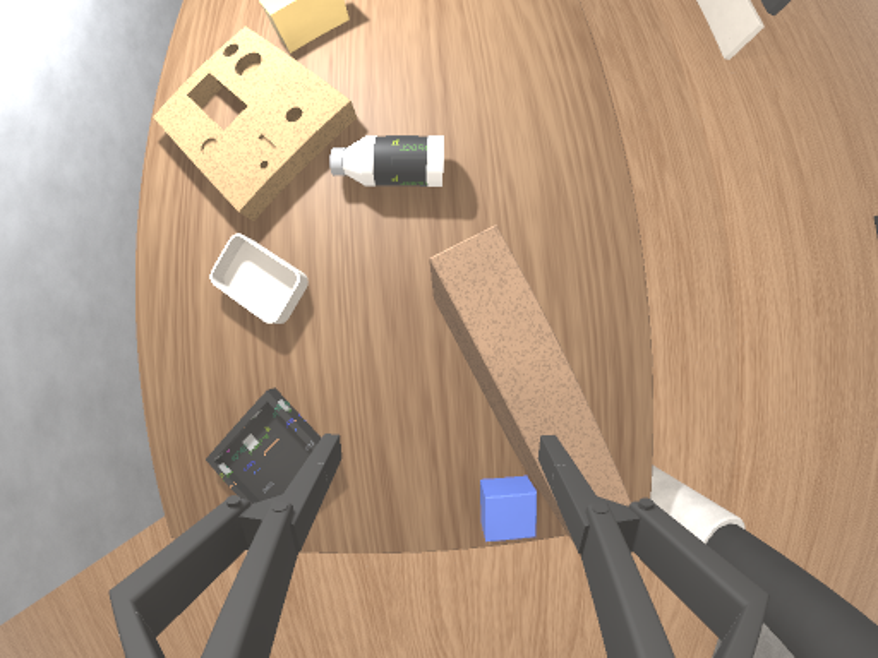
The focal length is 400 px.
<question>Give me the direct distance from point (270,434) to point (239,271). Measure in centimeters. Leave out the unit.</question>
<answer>18.3</answer>
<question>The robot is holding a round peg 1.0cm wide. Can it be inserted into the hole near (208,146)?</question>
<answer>yes</answer>
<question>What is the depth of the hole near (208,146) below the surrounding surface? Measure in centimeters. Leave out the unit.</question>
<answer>0.6</answer>
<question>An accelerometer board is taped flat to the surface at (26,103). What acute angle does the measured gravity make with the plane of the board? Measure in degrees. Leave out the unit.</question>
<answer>0</answer>
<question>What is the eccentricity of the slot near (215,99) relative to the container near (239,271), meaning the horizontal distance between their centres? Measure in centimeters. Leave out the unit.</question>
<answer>23.1</answer>
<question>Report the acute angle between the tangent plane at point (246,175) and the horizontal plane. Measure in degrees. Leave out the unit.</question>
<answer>0</answer>
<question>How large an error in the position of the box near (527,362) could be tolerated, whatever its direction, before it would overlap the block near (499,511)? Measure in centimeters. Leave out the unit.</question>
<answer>2.9</answer>
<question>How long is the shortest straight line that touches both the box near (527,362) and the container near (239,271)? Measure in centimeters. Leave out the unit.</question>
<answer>13.5</answer>
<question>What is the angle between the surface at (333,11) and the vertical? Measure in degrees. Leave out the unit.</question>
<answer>0</answer>
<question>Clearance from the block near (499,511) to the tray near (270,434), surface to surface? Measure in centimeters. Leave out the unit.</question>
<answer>15.2</answer>
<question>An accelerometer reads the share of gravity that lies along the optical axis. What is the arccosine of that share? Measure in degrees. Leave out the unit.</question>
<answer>1</answer>
